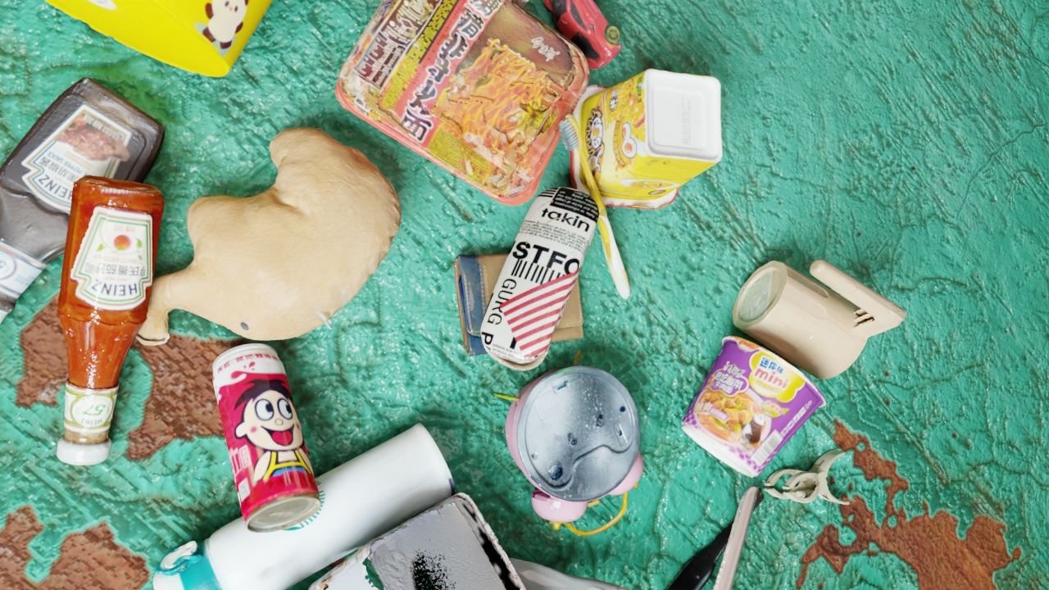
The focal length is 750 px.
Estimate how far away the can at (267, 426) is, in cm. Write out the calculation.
Edges: (240, 345), (287, 528)
True span ≈ 14.1 cm
Apparent span = √((287 - 240)² + (528 - 345)²) = 189 px
Distance = focal length × true span / apparent span = 750 × 14.1 / 189 = 56.0 cm
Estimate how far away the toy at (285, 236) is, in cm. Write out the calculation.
Edges: (143, 344), (343, 144)
True span ≈ 22.2 cm
Apparent span = √((343 - 143)² + (344 - 144)²) = 283 px
Distance = focal length × true span / apparent span = 750 × 22.2 / 283 = 58.8 cm
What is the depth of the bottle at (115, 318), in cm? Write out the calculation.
Edges: (120, 179), (80, 466)
True span ≈ 20.7 cm
Apparent span = √((120 - 80)² + (466 - 179)²) = 290 px
Distance = focal length × true span / apparent span = 750 × 20.7 / 290 = 53.5 cm
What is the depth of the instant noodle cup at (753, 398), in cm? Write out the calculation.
Edges: (723, 338), (824, 404)
True span ≈ 11.5 cm
Apparent span = √((824 - 723)² + (404 - 338)²) = 121 px
Distance = focal length × true span / apparent span = 750 × 11.5 / 121 = 71.3 cm
